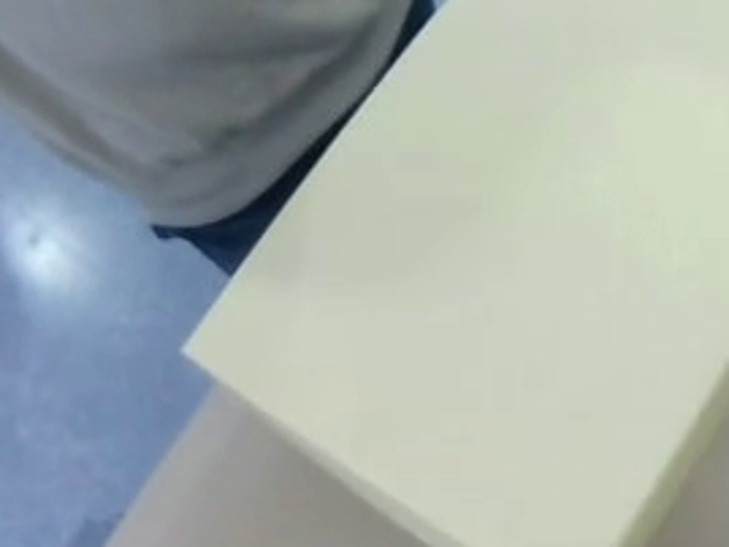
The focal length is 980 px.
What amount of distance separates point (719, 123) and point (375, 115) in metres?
0.164

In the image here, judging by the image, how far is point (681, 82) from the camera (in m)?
0.437

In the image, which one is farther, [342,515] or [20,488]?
[20,488]

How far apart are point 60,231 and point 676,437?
5.686 feet

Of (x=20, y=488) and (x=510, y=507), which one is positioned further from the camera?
(x=20, y=488)

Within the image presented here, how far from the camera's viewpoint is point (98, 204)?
192.7cm

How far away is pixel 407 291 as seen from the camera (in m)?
0.435

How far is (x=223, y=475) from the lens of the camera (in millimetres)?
563

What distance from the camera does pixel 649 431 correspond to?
0.381m

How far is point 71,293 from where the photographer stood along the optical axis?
6.138ft

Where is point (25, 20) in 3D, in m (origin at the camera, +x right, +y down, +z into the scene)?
(-0.211, -0.154, 0.570)

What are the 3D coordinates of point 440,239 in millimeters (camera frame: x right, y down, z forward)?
(34, -15, 440)

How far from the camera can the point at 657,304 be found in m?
0.401

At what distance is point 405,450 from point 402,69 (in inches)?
7.50

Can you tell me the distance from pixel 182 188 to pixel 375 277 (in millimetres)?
338

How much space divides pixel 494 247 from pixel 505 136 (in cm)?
5.6

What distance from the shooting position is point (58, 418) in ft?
5.844

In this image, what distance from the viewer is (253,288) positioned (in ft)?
1.502

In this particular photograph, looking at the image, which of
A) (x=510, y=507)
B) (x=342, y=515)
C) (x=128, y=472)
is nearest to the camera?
(x=510, y=507)

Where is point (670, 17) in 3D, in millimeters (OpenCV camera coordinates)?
(146, -126, 451)

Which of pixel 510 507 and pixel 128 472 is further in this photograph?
pixel 128 472

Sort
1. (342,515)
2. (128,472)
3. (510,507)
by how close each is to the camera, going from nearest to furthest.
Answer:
1. (510,507)
2. (342,515)
3. (128,472)

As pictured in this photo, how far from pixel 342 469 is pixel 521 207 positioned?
14.0 cm
